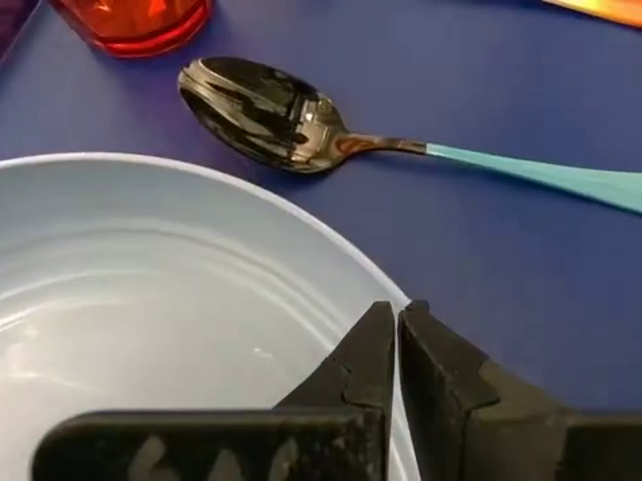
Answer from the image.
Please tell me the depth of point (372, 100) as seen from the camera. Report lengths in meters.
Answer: About 0.185 m.
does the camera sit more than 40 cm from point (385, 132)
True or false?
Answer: False.
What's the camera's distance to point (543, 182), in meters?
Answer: About 0.162 m.
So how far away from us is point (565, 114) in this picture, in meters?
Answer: About 0.176 m.
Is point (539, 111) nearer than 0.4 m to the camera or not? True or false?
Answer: True.
